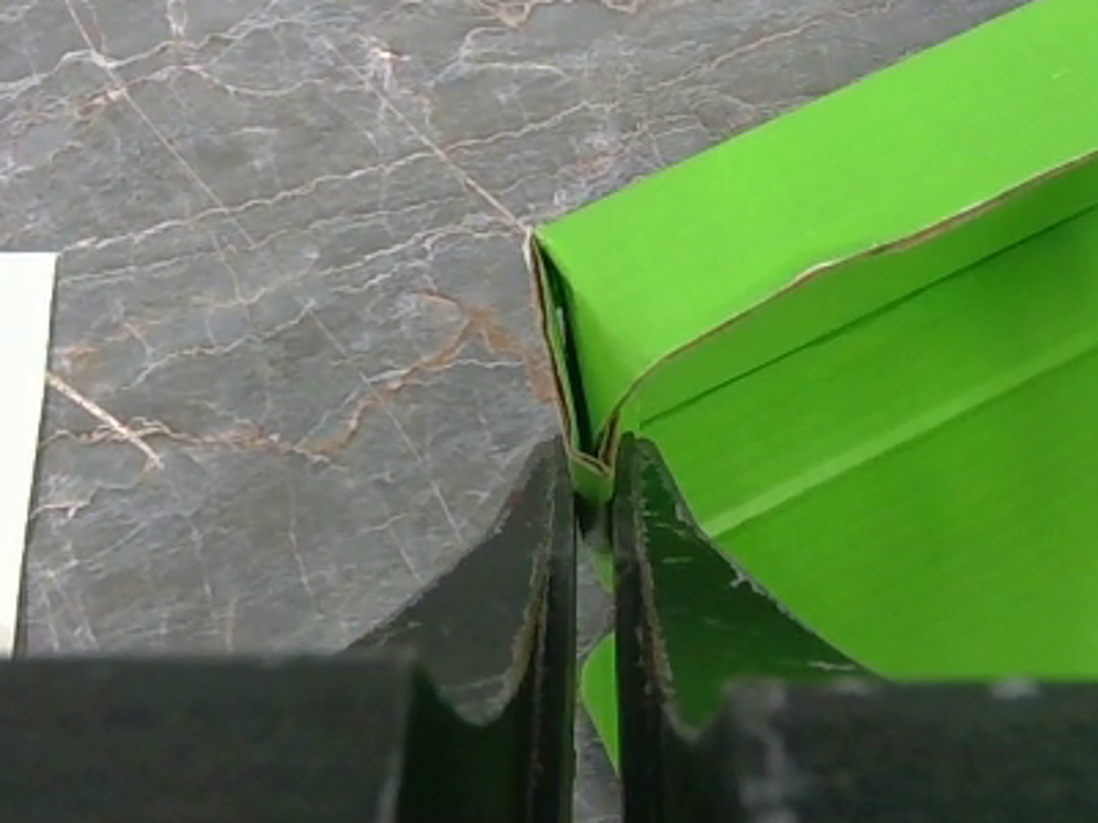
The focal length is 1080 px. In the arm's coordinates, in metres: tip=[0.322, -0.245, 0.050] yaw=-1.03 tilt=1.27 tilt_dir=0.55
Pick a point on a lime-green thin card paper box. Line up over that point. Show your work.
Lime-green thin card paper box: pixel (937, 333)
Spot straight below the gripper: (598, 475)
Gap right in the image ~ 0.060 m
Gap up in the image ~ 0.036 m
Image right, in the arm's axes = (cos(yaw), sin(yaw)) = (cos(-1.03), sin(-1.03)) = (0.515, -0.857)
Image up, in the arm's axes = (-sin(yaw), cos(yaw)) = (0.857, 0.515)
Move = gap right * image right + gap up * image up = 0.060 * (0.515, -0.857) + 0.036 * (0.857, 0.515) = (0.062, -0.033) m
Target = tip + move = (0.322, -0.245) + (0.062, -0.033) = (0.384, -0.278) m
Length of the move = sqrt(0.062**2 + (-0.033)**2) = 0.070 m
Already lined up (within 0.02 m)? 0.070 >= 0.02, so no
